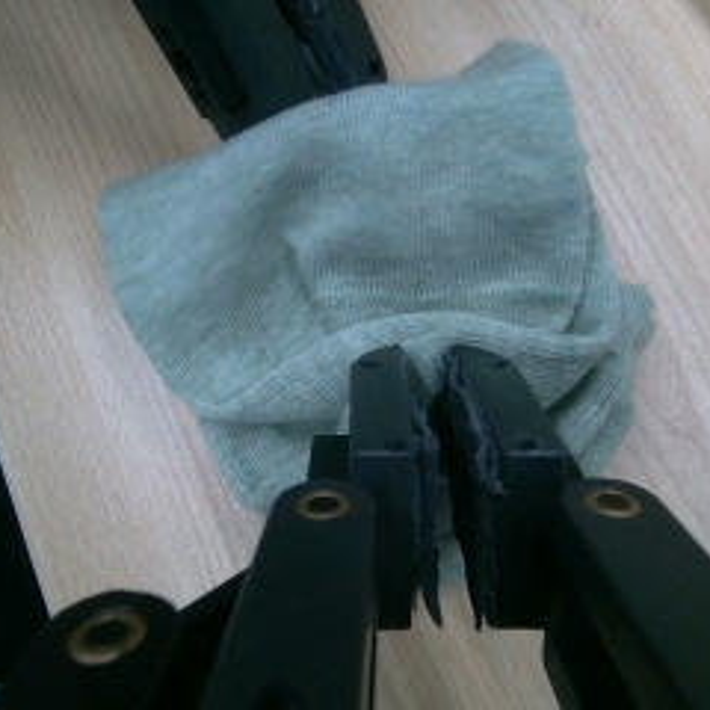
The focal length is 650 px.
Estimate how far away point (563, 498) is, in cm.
6.2
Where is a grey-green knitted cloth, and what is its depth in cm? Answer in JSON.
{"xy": [383, 235], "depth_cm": 9.1}
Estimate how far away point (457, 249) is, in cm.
9.2
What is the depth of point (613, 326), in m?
0.094
